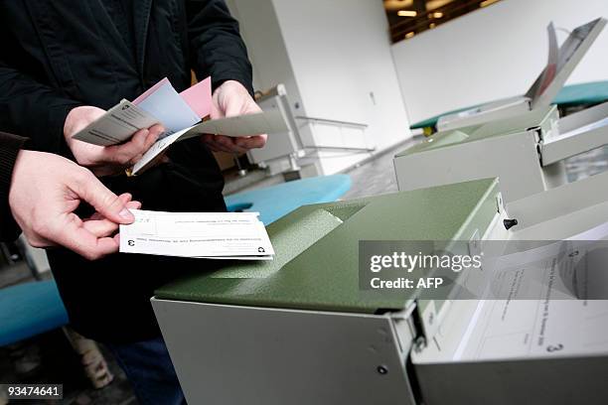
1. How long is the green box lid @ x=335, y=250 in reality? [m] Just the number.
0.33
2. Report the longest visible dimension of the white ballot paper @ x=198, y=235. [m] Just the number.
0.14
